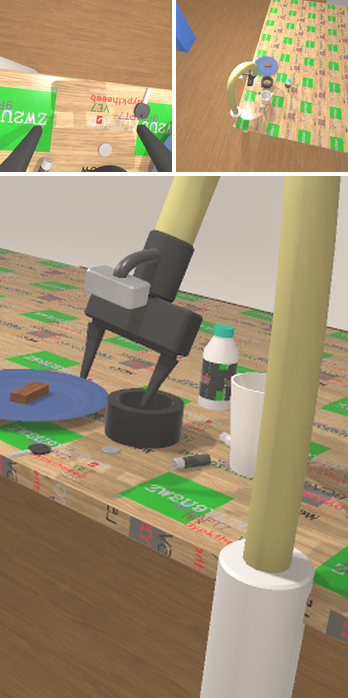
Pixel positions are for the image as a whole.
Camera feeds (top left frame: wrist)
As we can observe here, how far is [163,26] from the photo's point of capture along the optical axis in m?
1.149

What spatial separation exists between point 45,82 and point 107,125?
0.401 feet

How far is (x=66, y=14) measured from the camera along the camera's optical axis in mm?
1019

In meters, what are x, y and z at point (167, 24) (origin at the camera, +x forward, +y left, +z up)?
(1.155, -0.674, 0.511)

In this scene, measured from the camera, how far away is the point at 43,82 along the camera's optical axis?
212mm

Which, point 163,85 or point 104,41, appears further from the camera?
point 163,85

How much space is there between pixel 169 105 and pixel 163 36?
3.664 feet

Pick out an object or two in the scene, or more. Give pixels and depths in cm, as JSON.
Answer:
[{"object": "coin", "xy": [105, 149], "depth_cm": 23.0}, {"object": "key", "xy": [143, 106], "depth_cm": 23.7}]

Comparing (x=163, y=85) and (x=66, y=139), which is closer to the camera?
(x=66, y=139)

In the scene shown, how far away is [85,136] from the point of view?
0.226 m

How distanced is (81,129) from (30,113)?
8.3cm

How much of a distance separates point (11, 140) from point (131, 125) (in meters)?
0.192

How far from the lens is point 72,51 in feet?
3.401

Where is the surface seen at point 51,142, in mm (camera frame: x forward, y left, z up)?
(218, 54, -88)

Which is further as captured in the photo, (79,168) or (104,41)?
(104,41)

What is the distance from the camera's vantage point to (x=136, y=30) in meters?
1.112

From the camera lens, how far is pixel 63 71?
103.2 cm

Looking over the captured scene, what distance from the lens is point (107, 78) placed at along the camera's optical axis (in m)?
1.089
